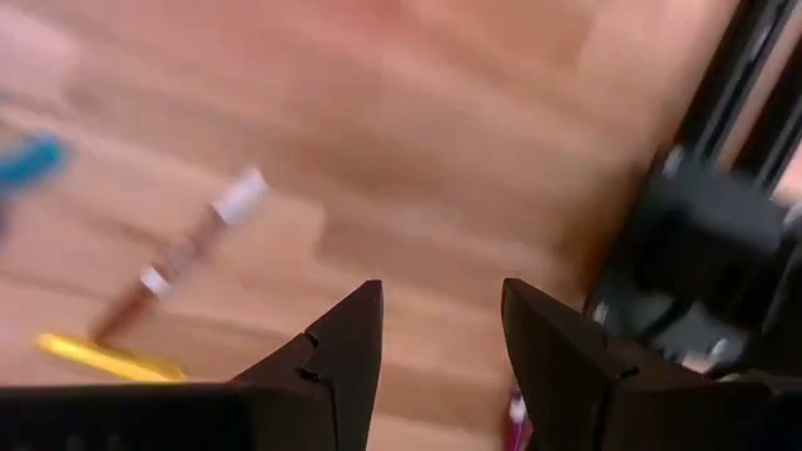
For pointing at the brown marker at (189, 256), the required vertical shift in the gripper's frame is down.
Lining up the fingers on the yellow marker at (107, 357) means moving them 19 cm to the left and 10 cm down.
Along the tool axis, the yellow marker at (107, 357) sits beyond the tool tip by 10 cm.
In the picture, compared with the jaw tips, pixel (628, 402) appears lower.
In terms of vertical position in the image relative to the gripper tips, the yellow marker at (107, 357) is further down.
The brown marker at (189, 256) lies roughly 18 cm from the fingertips.
